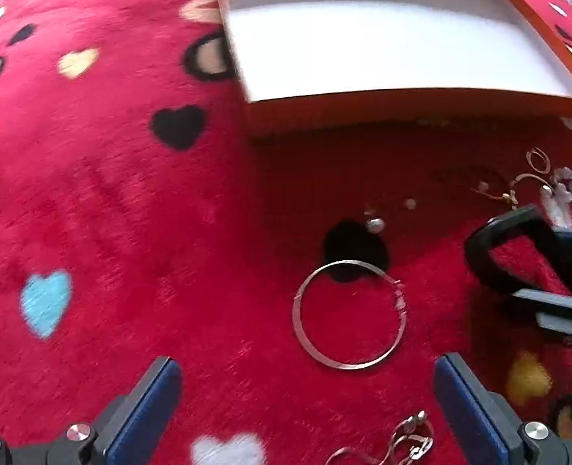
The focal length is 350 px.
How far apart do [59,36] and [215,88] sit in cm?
16.7

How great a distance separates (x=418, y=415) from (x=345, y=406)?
1.34 inches

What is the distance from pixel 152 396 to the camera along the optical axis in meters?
0.086

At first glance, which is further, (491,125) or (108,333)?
(491,125)

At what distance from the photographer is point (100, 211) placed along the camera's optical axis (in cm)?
15.9

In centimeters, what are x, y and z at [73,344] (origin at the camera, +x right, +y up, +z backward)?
(-9.7, -4.8, -13.2)

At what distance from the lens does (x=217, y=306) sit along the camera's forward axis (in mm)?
145

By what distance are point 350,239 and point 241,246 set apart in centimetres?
5.0

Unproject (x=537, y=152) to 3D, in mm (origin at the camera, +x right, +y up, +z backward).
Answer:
(171, 60, -193)

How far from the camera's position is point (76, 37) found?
211 mm

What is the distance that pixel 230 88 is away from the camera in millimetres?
193

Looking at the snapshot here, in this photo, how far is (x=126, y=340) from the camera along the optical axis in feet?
0.445

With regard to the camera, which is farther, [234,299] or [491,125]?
[491,125]

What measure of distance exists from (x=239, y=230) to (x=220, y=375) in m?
0.065

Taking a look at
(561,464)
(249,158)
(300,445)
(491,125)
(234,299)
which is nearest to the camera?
(561,464)

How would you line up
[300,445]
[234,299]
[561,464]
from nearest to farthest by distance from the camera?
[561,464], [300,445], [234,299]

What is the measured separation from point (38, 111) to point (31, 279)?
0.118 m

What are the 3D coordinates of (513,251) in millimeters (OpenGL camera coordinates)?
(124, -8, -163)

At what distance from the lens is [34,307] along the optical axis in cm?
13.6

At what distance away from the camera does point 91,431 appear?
66mm

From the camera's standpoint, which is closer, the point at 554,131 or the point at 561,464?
the point at 561,464

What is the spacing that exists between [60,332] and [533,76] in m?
0.376

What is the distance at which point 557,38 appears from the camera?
21.9 centimetres
